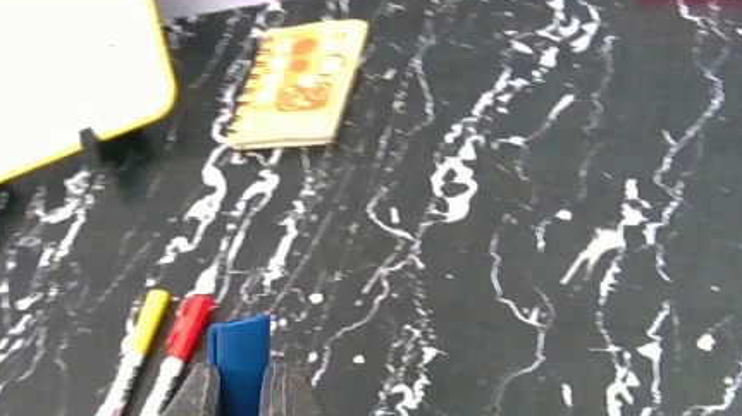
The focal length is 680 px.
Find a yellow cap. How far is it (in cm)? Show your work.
Pixel: (152, 312)
Edges: (136, 351), (161, 289)
Apparent size = sqrt((161 - 136)^2 + (351 - 289)^2) = 67 px
True size: about 4.2 cm
Depth = focal length * true size / apparent size = 680 * 4.2 / 67 = 42.6 cm
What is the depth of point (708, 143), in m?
0.321
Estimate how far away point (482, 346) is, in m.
0.323
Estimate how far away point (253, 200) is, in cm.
44.0
